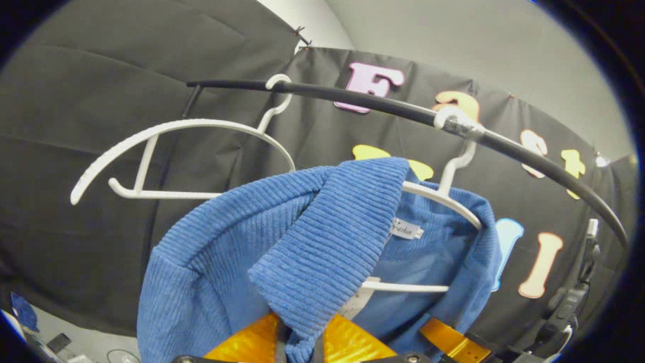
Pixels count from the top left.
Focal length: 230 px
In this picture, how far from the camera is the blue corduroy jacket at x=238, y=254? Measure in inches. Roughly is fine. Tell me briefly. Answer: The camera sees the blue corduroy jacket at x=238, y=254 at a depth of 5 inches.
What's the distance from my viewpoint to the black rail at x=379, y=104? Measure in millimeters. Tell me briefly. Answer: In camera coordinates, the black rail at x=379, y=104 has a depth of 226 millimeters.
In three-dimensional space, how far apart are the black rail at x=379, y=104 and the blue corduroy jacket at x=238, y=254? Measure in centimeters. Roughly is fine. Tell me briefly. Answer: From the black rail at x=379, y=104 to the blue corduroy jacket at x=238, y=254 it is 21 centimeters.
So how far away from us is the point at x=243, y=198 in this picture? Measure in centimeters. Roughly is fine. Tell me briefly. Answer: The distance from the camera to the point at x=243, y=198 is 13 centimeters.
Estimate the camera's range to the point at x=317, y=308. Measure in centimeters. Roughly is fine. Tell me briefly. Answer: The z-distance from the camera to the point at x=317, y=308 is 9 centimeters.
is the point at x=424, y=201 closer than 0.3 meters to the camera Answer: Yes.
